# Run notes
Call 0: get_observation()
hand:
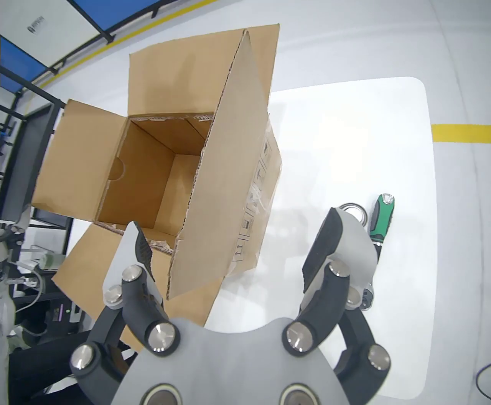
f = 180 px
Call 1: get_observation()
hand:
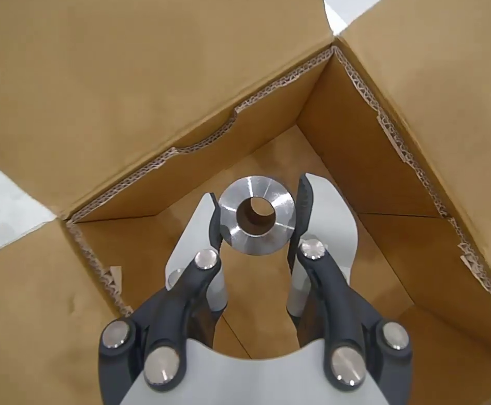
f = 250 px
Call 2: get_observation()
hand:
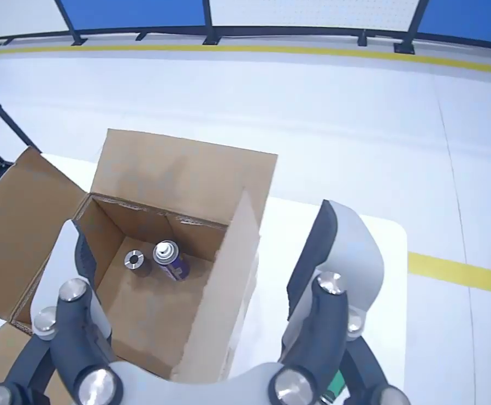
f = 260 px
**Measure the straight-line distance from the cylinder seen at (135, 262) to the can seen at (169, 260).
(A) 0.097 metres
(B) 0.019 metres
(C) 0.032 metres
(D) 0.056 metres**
(A)

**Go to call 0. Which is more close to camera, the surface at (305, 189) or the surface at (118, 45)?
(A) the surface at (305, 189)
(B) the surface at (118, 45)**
(A)

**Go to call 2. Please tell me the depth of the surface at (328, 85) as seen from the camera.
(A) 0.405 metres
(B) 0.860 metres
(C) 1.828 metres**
(C)

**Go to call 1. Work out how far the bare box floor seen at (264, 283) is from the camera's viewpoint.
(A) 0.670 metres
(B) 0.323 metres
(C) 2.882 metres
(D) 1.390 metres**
(B)

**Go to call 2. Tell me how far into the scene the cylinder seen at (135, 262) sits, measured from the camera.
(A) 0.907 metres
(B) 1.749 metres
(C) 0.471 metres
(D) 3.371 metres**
(C)

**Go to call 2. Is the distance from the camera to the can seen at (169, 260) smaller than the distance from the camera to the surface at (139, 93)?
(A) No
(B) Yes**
(B)

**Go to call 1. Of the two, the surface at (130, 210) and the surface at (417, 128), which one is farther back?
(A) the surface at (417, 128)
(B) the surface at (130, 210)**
(B)

